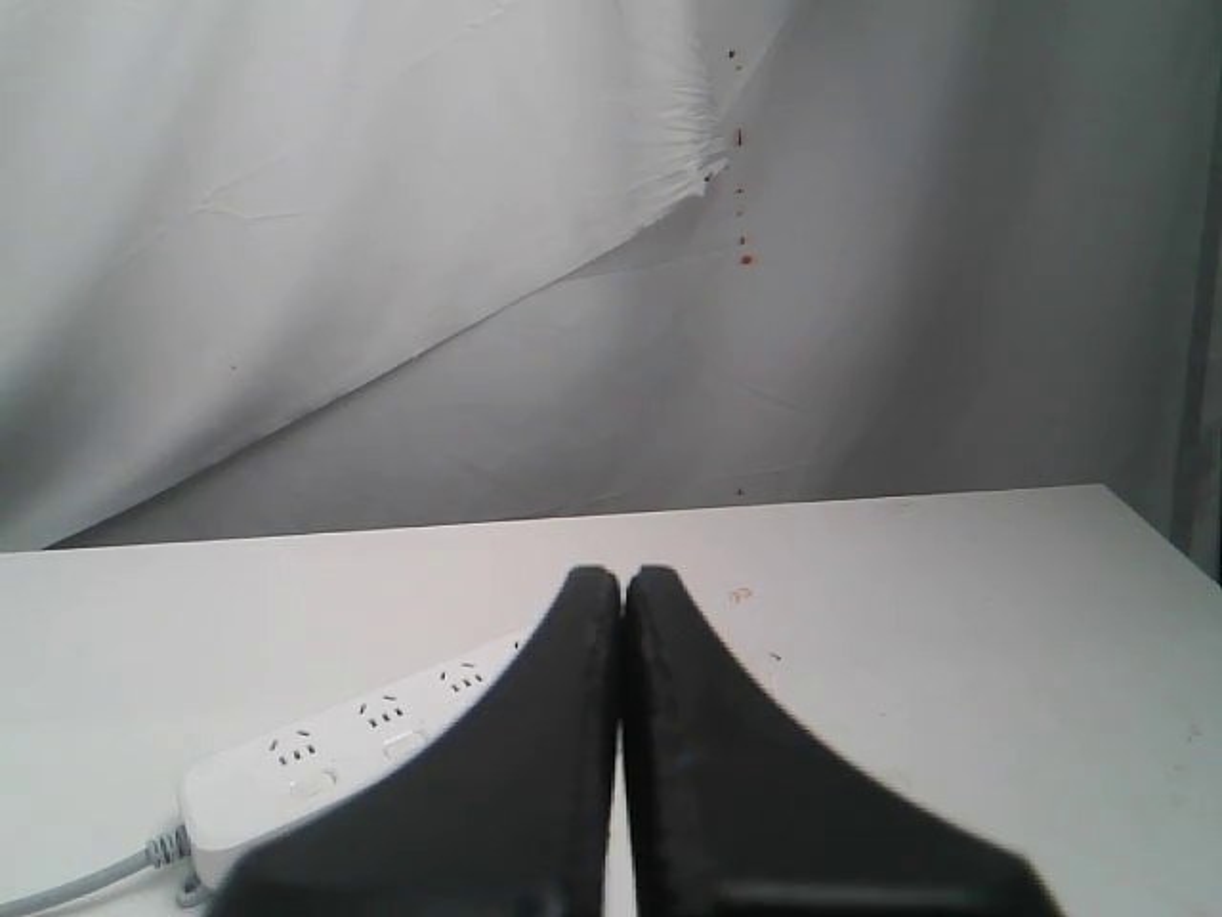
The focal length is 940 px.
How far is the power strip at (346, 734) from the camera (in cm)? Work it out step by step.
Physical size ≈ 16.2 cm
Opposite edges: (189, 837), (481, 646)
Apparent size = √((481 − 189)² + (837 − 646)²) = 349 px
Depth = focal length × physical size ÷ apparent size = 940 × 16.2 ÷ 349 = 43.6 cm
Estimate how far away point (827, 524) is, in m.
0.68
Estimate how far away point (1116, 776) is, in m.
0.42
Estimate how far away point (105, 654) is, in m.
0.60
